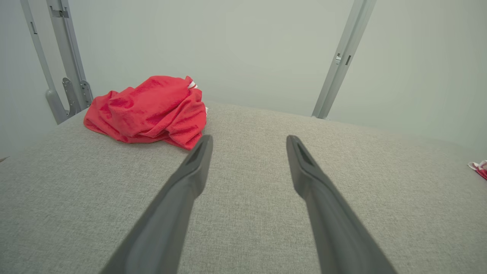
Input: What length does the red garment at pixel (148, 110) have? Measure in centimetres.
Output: 20.1 cm.
